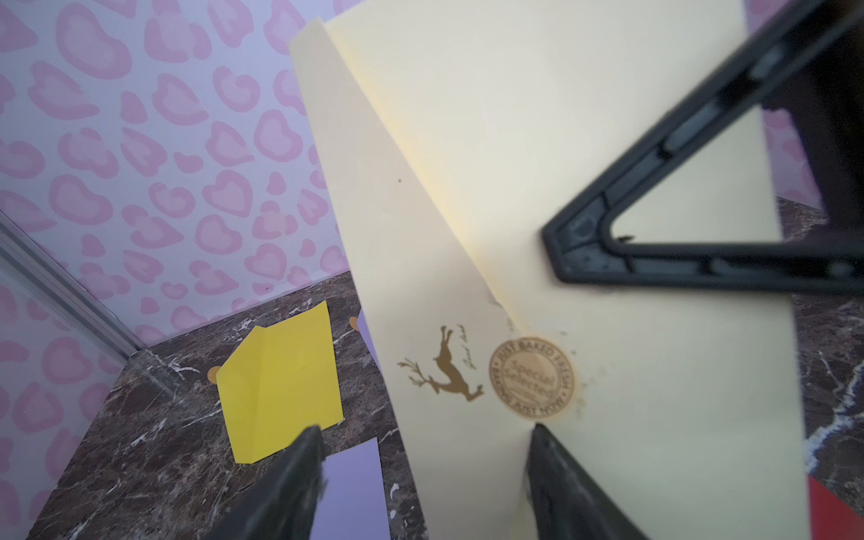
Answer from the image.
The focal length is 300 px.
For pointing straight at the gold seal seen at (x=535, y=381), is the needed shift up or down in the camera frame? up
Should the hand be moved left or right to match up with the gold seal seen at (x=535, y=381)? right
